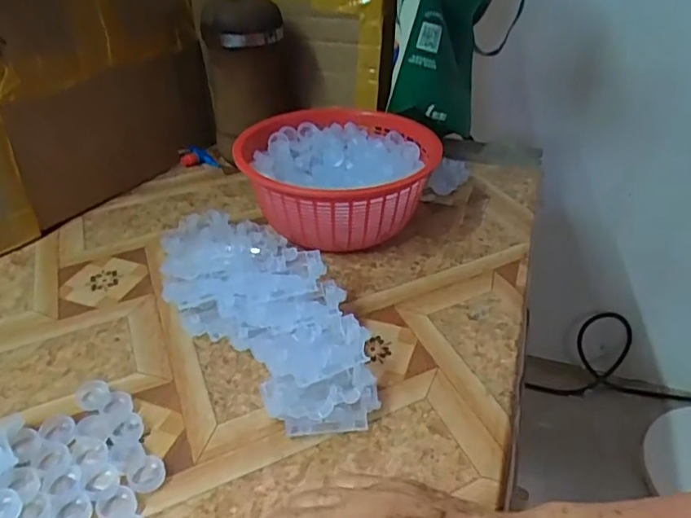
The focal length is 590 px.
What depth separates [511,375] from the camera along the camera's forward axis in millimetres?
411

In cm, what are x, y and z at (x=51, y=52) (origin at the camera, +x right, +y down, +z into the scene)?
(-26.2, -18.4, 52.3)

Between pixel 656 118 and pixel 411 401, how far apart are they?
0.98 m

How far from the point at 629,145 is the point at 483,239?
77.5 cm

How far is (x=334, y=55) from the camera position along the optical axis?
0.73 meters

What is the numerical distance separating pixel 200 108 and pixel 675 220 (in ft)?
3.70

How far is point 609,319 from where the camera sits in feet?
4.88

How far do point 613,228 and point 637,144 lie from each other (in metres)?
0.25

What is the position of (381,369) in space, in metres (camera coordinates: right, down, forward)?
(0.026, 0.079, 0.418)

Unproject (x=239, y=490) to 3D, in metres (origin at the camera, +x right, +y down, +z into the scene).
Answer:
(-0.060, 0.132, 0.333)

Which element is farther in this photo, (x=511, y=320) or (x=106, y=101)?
(x=106, y=101)

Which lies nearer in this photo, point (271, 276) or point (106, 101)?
point (271, 276)

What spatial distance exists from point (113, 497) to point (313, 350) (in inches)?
5.57

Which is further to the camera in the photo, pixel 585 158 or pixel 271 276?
pixel 585 158

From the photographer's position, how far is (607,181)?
49.54 inches

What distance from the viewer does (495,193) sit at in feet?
2.18

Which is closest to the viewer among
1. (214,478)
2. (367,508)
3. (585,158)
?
(367,508)

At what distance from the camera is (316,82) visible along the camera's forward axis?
0.76 m

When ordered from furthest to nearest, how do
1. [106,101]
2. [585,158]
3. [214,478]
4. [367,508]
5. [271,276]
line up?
[585,158], [106,101], [271,276], [214,478], [367,508]

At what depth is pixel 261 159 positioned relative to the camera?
0.58 metres

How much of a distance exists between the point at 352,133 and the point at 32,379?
1.282ft

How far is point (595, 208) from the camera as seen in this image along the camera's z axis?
1328mm

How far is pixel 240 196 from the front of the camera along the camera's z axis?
645 millimetres
